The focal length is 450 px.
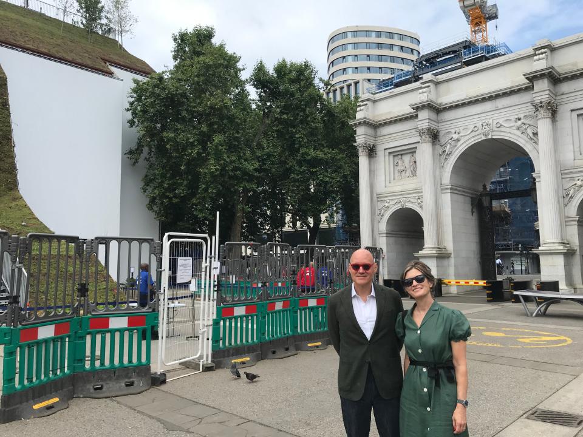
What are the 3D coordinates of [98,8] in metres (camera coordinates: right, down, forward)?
(-17.42, -18.95, 40.41)

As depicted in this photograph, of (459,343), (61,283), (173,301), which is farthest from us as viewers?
(173,301)

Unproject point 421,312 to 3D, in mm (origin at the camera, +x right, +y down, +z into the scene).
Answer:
(868, 628, 3002)

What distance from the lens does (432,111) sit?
83.8 feet

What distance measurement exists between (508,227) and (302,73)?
108 ft

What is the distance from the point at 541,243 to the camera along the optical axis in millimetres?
21234

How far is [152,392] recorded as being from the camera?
6.46 m

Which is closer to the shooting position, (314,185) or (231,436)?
(231,436)

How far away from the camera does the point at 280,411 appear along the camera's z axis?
5.55m

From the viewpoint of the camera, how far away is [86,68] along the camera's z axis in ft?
103

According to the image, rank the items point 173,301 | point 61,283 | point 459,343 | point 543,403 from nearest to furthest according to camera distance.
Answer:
1. point 459,343
2. point 543,403
3. point 61,283
4. point 173,301

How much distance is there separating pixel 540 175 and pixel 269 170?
56.4ft

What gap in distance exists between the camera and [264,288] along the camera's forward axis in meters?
8.84

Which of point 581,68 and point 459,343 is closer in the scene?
point 459,343

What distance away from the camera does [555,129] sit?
2161cm

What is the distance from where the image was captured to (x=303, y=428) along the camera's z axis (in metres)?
4.97

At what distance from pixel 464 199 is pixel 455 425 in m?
25.9

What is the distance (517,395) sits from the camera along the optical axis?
6016 millimetres

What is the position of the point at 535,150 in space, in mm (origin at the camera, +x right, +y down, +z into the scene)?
(12123, -3358, 22250)

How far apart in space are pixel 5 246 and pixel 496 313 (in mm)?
14524

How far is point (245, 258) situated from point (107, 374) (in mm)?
3316

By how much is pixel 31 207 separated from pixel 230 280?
68.9 feet
